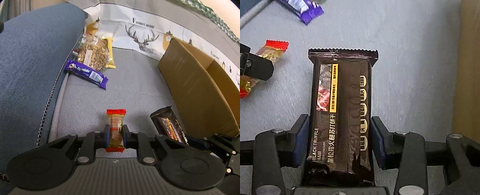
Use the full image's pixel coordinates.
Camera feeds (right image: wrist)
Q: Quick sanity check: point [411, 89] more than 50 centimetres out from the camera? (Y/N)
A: N
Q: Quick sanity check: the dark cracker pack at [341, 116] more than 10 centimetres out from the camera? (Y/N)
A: Y
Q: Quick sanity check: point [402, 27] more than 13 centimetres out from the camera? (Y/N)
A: Y
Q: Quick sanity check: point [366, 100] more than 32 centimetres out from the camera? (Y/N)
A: N
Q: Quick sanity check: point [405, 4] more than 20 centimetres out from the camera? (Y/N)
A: Y
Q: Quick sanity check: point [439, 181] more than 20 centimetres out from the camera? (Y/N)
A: N
